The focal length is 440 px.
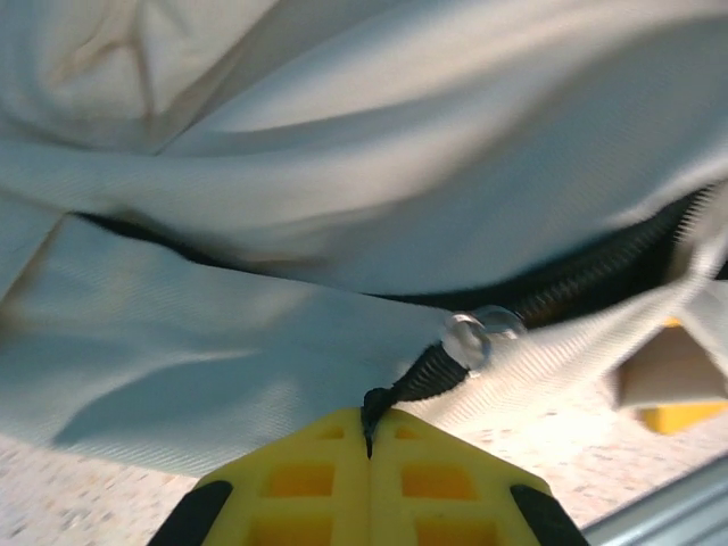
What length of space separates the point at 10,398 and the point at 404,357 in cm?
11.7

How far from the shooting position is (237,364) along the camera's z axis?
0.129 m

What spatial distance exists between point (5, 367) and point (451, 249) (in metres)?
0.137

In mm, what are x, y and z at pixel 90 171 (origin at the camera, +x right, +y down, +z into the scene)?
(-74, -27, 119)

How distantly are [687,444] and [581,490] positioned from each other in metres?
0.084

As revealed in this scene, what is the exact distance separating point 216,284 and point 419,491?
0.081 metres

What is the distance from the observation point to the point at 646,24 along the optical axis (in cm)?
12.1

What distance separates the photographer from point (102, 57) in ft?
0.396

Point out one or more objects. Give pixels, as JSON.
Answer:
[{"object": "clear bead", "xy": [469, 339]}, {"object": "black zip cord", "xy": [421, 373]}]

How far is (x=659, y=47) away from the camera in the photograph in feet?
0.398

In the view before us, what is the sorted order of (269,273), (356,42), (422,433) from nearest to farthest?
(422,433) < (356,42) < (269,273)

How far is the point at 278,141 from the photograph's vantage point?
0.119m

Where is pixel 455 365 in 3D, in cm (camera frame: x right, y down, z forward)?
(2.0, 2.0, 9.7)

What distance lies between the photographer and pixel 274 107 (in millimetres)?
116

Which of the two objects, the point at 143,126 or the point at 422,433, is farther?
the point at 143,126

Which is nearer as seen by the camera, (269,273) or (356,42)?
(356,42)

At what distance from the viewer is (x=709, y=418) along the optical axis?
261 millimetres

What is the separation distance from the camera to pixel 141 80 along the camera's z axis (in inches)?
4.86
